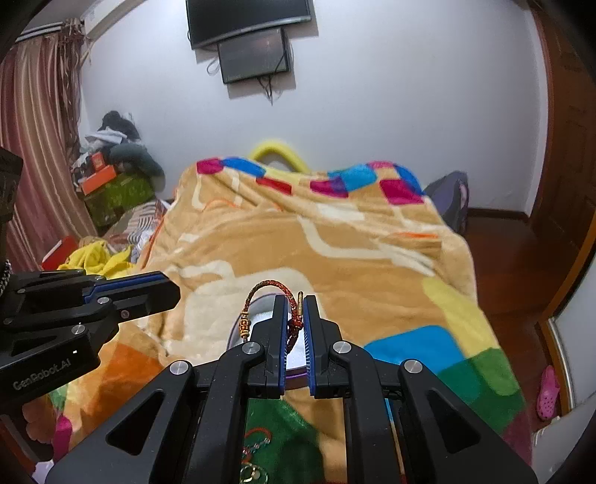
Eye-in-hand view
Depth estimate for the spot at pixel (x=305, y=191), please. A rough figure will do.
Looks like 66 centimetres.
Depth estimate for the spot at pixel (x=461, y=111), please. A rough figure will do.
Looks like 93 centimetres.
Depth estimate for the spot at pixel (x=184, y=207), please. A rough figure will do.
Looks like 60 centimetres.
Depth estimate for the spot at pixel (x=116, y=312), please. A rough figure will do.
Looks like 9 centimetres.
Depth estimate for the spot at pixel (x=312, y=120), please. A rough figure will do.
Looks like 120 centimetres.
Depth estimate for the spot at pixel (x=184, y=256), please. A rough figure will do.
Looks like 36 centimetres.
